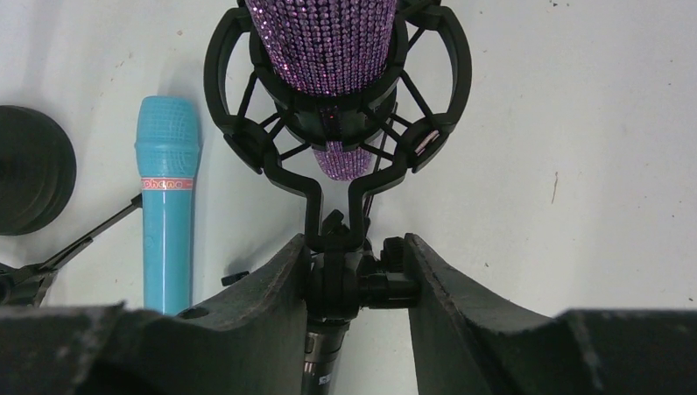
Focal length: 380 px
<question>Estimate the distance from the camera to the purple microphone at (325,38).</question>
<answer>Depth: 3.9 inches.</answer>
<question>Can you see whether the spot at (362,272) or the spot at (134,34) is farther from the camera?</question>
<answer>It would be the spot at (134,34).</answer>
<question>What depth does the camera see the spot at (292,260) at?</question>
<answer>The spot at (292,260) sits about 4.4 inches away.</answer>
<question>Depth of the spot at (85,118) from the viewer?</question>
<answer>12.9 inches.</answer>
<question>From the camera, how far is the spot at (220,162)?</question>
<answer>It's 12.5 inches away.</answer>
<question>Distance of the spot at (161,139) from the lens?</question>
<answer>I'd say 11.0 inches.</answer>
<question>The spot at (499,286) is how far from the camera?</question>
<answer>I'd say 11.8 inches.</answer>
